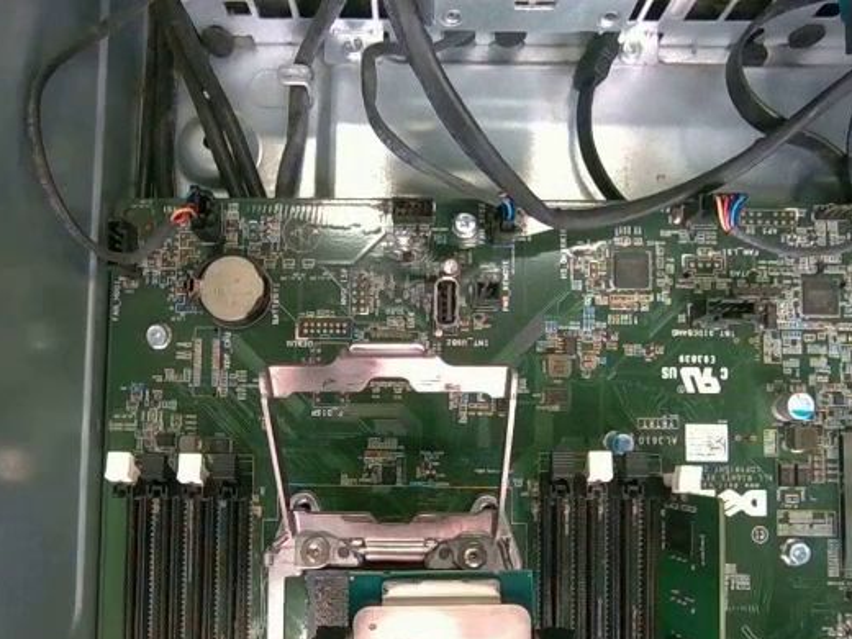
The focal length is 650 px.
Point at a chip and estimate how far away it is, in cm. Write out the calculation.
Location: (820, 299)
Endpoints: (821, 274), (821, 315)
Size in the image = 315 − 274 = 41 px
Real size ≈ 1.3 cm
Distance = focal length × real size ÷ size in the image = 650 × 1.3 ÷ 41 = 20.6 cm
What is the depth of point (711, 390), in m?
0.20
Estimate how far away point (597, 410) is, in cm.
19.7
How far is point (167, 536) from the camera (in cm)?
19.4
